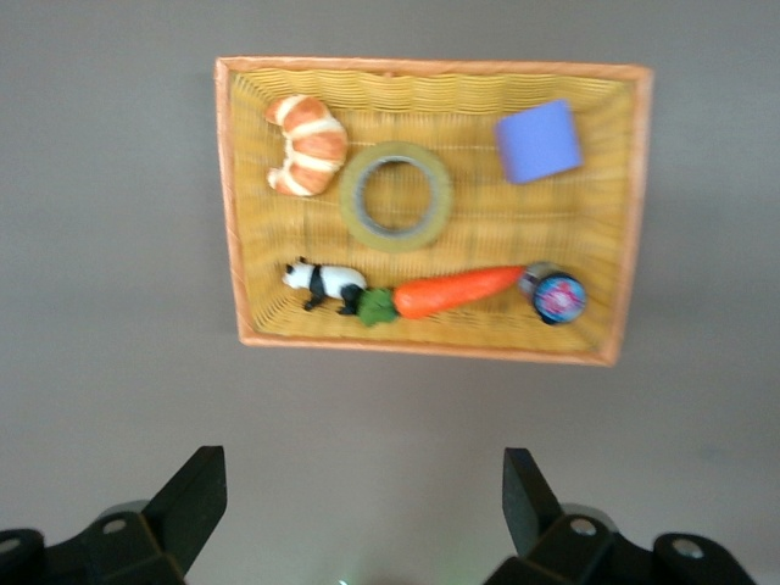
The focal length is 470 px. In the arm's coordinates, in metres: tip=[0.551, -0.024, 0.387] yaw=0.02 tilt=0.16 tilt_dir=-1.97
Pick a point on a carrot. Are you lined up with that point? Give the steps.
Carrot: at (423, 297)
Spot straight below the gripper: (405, 275)
Offset right in the picture ~ 0.020 m
Offset up in the picture ~ -0.020 m
Picture right, in the arm's axes = (cos(yaw), sin(yaw)) = (cos(0.02), sin(0.02)) = (1.000, 0.020)
Picture up, in the arm's axes = (-sin(yaw), cos(yaw)) = (-0.020, 1.000)
Move = offset right * picture right + offset up * picture up = 0.020 * (1.000, 0.020) + (-0.020) * (-0.020, 1.000) = (0.020, -0.020) m
New position = tip + move = (0.551, -0.024) + (0.020, -0.020) = (0.571, -0.044) m
Length of the move = sqrt(0.020**2 + (-0.020)**2) = 0.028 m
Lined up (within 0.02 m)? 0.028 >= 0.02, so no
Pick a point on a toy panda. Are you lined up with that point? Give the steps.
Toy panda: at (343, 283)
Spot straight below the gripper: (405, 275)
Offset right in the picture ~ -0.067 m
Offset up in the picture ~ -0.003 m
Picture right, in the arm's axes = (cos(yaw), sin(yaw)) = (cos(0.02), sin(0.02)) = (1.000, 0.020)
Picture up, in the arm's axes = (-sin(yaw), cos(yaw)) = (-0.020, 1.000)
Move = offset right * picture right + offset up * picture up = -0.067 * (1.000, 0.020) + (-0.003) * (-0.020, 1.000) = (-0.067, -0.004) m
New position = tip + move = (0.551, -0.024) + (-0.067, -0.004) = (0.484, -0.028) m
Length of the move = sqrt((-0.067)**2 + (-0.004)**2) = 0.067 m
Lined up (within 0.02 m)? 0.067 >= 0.02, so no
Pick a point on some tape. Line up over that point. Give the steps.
Tape: at (380, 238)
Spot straight below the gripper: (405, 275)
Offset right in the picture ~ -0.023 m
Offset up in the picture ~ 0.047 m
Picture right, in the arm's axes = (cos(yaw), sin(yaw)) = (cos(0.02), sin(0.02)) = (1.000, 0.020)
Picture up, in the arm's axes = (-sin(yaw), cos(yaw)) = (-0.020, 1.000)
Move = offset right * picture right + offset up * picture up = -0.023 * (1.000, 0.020) + 0.047 * (-0.020, 1.000) = (-0.024, 0.047) m
New position = tip + move = (0.551, -0.024) + (-0.024, 0.047) = (0.527, 0.023) m
Length of the move = sqrt((-0.024)**2 + 0.047**2) = 0.053 m
Lined up to begin with (within 0.02 m)? 0.053 >= 0.02, so no
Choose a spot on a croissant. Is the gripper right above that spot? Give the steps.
Croissant: at (315, 146)
Spot straight below the gripper: (405, 275)
Offset right in the picture ~ -0.084 m
Offset up in the picture ~ 0.138 m
Picture right, in the arm's axes = (cos(yaw), sin(yaw)) = (cos(0.02), sin(0.02)) = (1.000, 0.020)
Picture up, in the arm's axes = (-sin(yaw), cos(yaw)) = (-0.020, 1.000)
Move = offset right * picture right + offset up * picture up = -0.084 * (1.000, 0.020) + 0.138 * (-0.020, 1.000) = (-0.087, 0.136) m
New position = tip + move = (0.551, -0.024) + (-0.087, 0.136) = (0.464, 0.112) m
Length of the move = sqrt((-0.087)**2 + 0.136**2) = 0.161 m
Lined up (within 0.02 m)? 0.161 >= 0.02, so no
